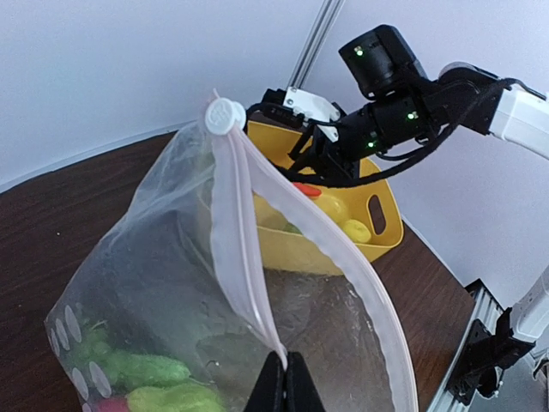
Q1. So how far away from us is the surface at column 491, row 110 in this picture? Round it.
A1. 21 cm.

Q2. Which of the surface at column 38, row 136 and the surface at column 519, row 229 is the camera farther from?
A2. The surface at column 519, row 229.

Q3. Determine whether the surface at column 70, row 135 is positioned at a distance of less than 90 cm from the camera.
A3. Yes.

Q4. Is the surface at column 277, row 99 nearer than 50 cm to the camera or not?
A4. Yes.

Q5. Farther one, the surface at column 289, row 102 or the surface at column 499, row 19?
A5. The surface at column 499, row 19.

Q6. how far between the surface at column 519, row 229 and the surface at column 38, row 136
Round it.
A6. 95 cm.

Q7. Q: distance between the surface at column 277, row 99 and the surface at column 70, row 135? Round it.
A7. 39 cm.

